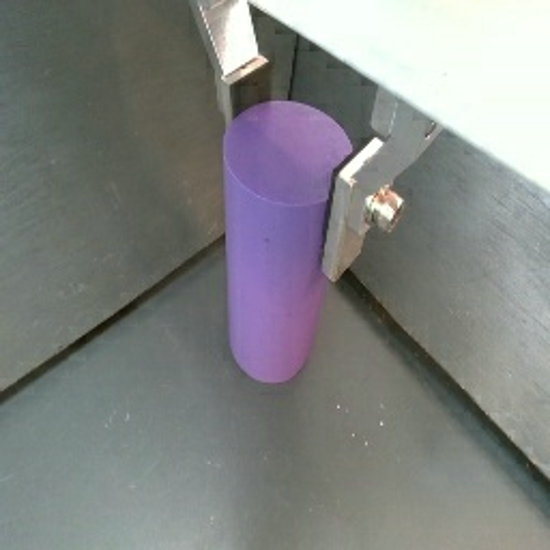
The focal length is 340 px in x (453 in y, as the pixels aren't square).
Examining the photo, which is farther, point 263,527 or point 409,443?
point 409,443

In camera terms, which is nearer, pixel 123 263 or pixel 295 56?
pixel 123 263

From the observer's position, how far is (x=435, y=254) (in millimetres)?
195

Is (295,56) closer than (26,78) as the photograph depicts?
No

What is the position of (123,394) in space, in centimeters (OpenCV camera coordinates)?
(-7.8, 4.7, 18.1)

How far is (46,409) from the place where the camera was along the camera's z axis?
6.84 inches

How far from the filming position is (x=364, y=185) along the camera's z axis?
0.11m

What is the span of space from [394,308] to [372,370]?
0.03 m

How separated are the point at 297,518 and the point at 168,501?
0.06m

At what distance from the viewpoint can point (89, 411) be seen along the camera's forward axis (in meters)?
0.17

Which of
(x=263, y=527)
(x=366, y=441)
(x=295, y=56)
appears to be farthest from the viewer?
(x=295, y=56)

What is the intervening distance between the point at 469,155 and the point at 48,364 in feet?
0.83

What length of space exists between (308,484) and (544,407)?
12.1 centimetres

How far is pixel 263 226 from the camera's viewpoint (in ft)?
0.42

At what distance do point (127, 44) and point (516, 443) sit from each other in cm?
26.5

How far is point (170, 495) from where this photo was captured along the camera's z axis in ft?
0.52

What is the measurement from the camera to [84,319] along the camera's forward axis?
186mm

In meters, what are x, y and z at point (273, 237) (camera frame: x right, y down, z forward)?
(0.002, -0.012, 0.130)

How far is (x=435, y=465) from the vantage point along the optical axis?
175 millimetres

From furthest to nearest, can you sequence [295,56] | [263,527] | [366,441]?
[295,56]
[366,441]
[263,527]

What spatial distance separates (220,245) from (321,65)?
0.12m

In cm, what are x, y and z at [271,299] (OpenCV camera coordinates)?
(0.2, 0.8, 15.4)

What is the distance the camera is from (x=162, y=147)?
20.4 centimetres
